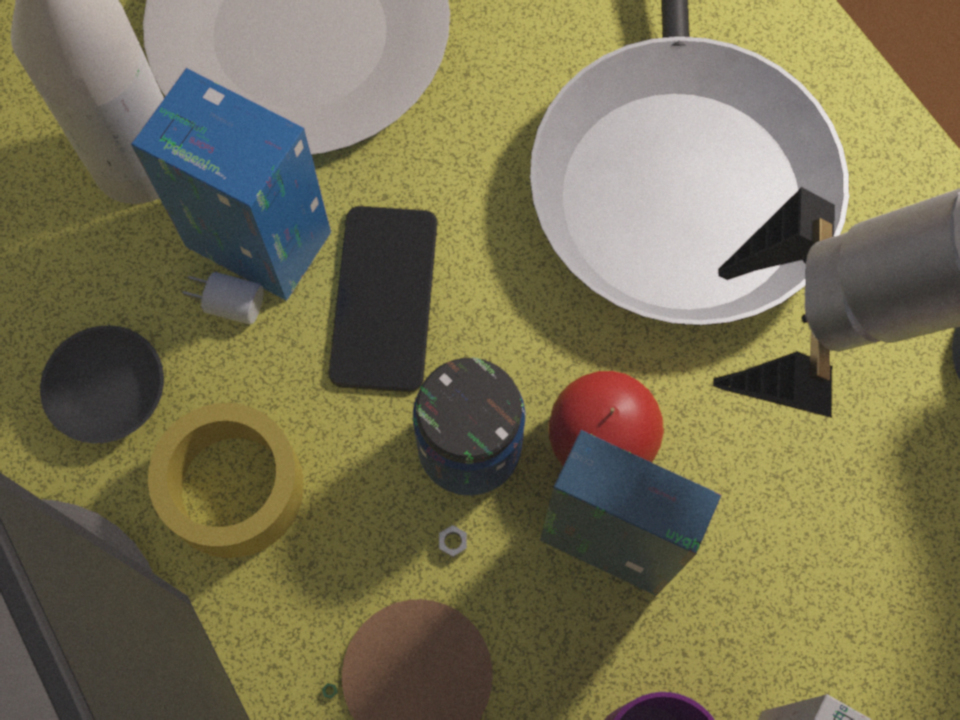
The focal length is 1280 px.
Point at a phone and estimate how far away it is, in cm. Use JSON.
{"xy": [383, 299], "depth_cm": 97.5}
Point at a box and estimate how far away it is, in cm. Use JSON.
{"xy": [626, 514], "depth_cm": 75.5}
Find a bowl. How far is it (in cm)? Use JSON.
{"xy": [101, 384], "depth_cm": 95.7}
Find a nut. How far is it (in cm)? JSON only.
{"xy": [456, 532], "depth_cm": 91.7}
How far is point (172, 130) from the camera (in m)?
0.840
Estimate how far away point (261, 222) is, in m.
0.854
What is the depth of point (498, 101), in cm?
103.8
